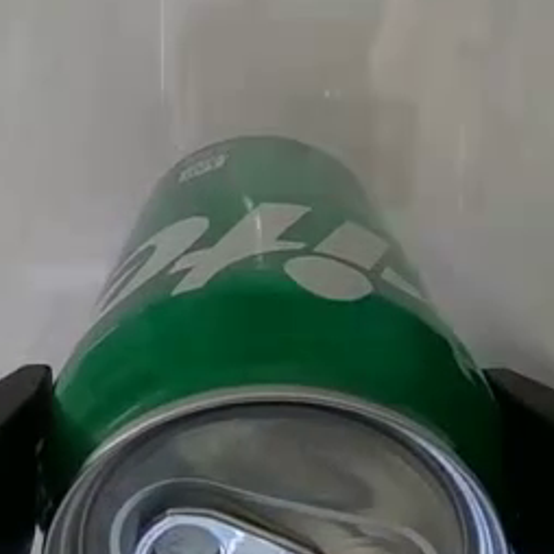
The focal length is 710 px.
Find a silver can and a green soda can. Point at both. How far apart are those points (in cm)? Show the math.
Silver can: pixel (275, 531), depth ≈ 8.1 cm
Green soda can: pixel (275, 439), depth ≈ 7.8 cm
Difference across the image ≈ 1.1 cm
Depth difference = 8.1 − 7.8 = 0.3 cm
Total distance = √(difference across the image² + depth difference²) = √(1.1² + 0.3²) = 1.1 cm
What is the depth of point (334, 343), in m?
0.079
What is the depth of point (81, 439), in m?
0.081
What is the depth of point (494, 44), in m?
0.182
